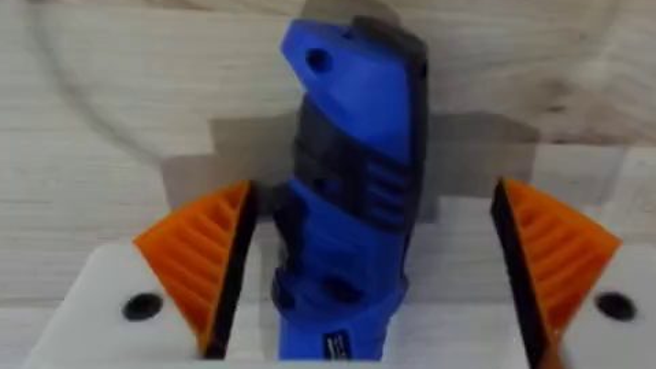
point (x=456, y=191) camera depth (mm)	209
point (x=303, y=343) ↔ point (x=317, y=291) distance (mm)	26
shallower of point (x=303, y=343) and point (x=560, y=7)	point (x=560, y=7)
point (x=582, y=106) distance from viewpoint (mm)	188
